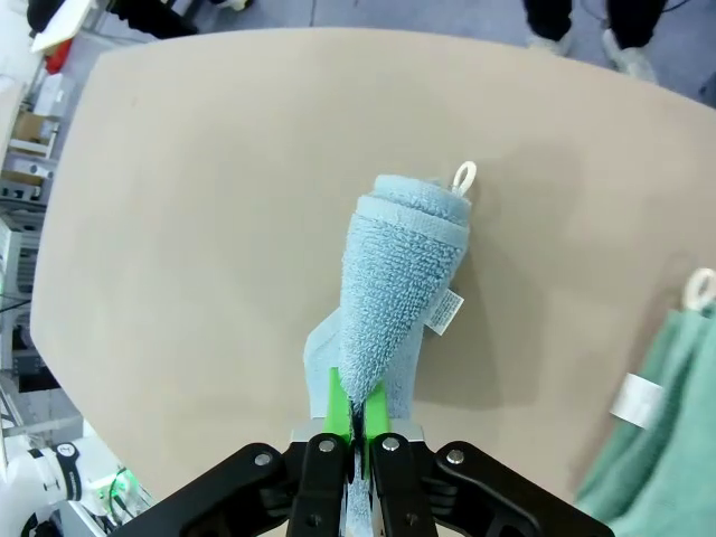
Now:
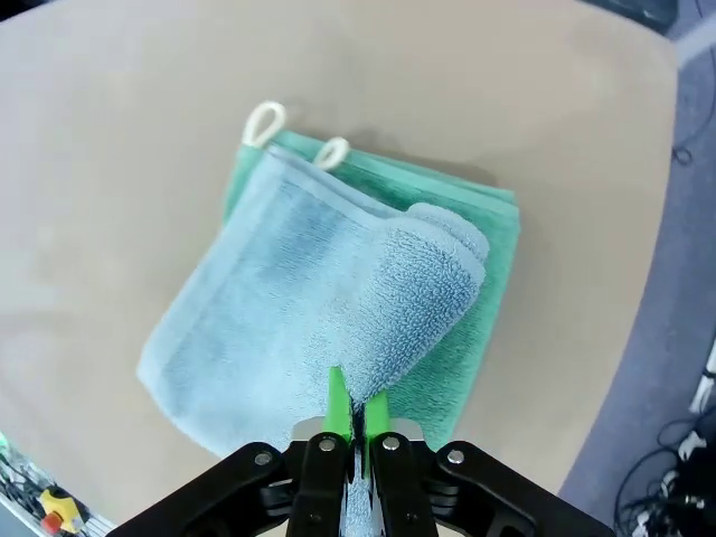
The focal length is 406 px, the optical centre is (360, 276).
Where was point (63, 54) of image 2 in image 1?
[381, 104]
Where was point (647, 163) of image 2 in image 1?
out of view
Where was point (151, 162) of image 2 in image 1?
[550, 287]
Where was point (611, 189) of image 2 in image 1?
out of view
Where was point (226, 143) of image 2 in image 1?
[645, 290]
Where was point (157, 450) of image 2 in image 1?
out of view
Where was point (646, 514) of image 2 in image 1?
out of view
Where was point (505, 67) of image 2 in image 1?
out of view
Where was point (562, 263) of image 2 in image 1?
out of view
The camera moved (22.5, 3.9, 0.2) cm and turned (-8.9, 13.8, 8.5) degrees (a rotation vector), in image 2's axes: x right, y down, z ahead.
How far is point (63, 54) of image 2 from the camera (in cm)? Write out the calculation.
Same point in image 1: (381, 104)
Lens distortion: too large to triangulate
Depth ≈ 28.8 cm
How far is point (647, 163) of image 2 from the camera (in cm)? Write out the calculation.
Same point in image 1: out of view, so can't triangulate
Depth ≈ 20.8 cm
